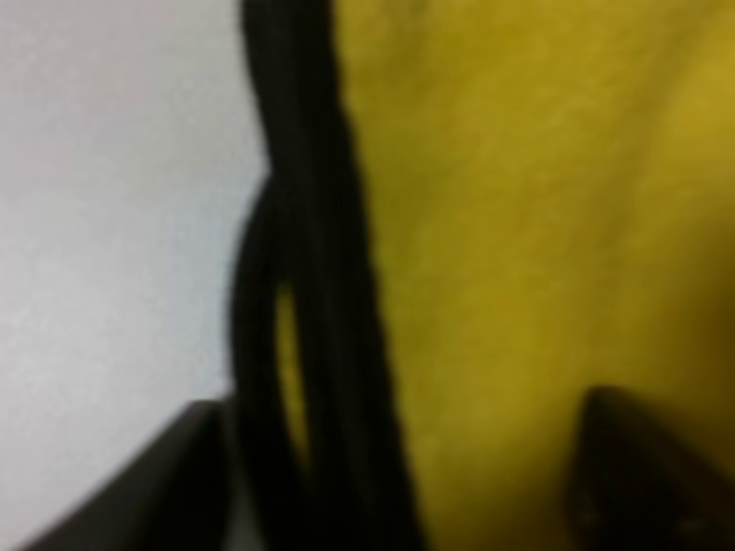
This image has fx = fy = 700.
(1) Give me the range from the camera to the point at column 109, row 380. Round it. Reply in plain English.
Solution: The point at column 109, row 380 has a depth from the camera of 0.12 m.
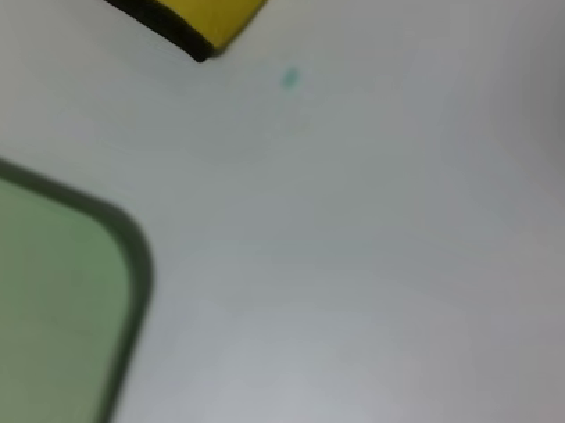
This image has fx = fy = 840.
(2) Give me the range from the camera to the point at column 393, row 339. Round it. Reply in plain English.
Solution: The point at column 393, row 339 has a depth from the camera of 0.31 m.
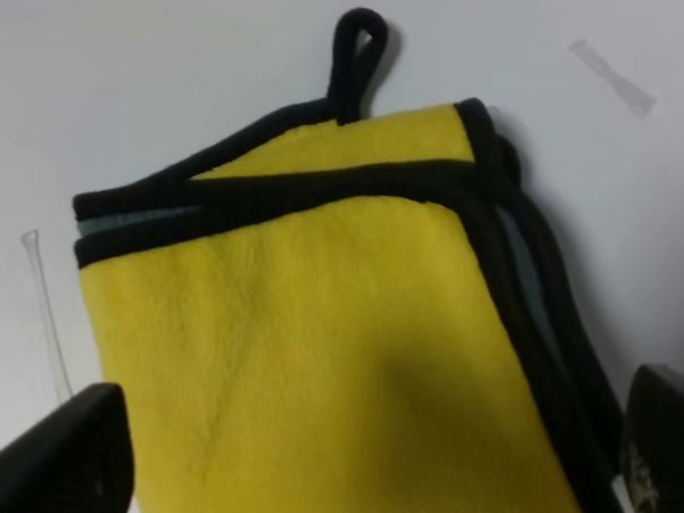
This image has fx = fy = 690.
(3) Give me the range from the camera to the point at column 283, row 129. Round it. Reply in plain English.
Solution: The point at column 283, row 129 has a depth from the camera of 0.28 m.
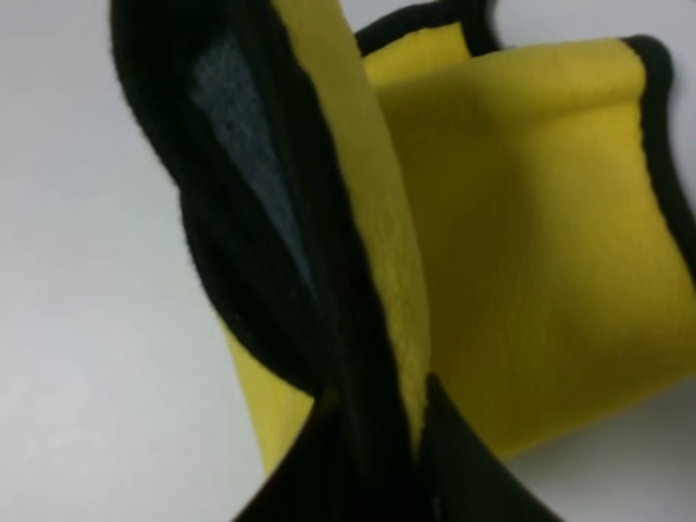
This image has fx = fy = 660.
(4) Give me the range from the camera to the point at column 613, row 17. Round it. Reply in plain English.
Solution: The point at column 613, row 17 has a depth from the camera of 0.24 m.
